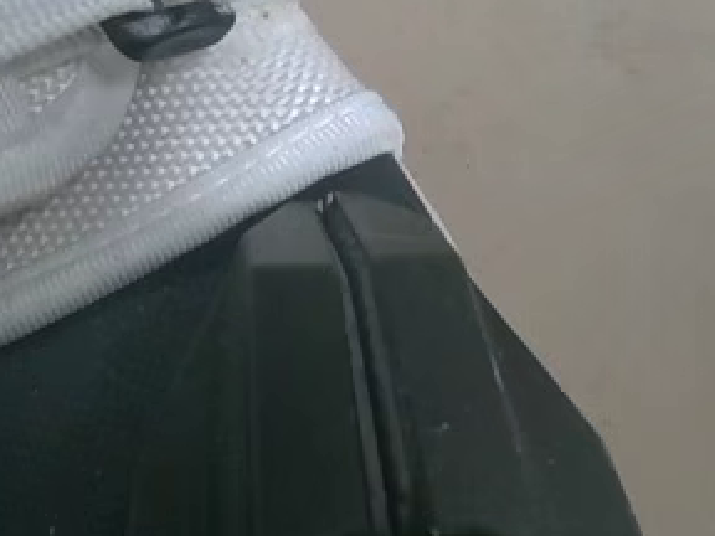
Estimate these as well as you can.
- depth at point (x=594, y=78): 5 in.
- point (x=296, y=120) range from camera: 4 in.
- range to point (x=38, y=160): 3 in.
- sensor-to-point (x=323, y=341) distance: 3 in.
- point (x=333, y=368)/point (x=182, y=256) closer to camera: Point (x=333, y=368).
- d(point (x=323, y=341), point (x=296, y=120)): 1 in.
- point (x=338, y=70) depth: 4 in.
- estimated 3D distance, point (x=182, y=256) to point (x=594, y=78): 3 in.
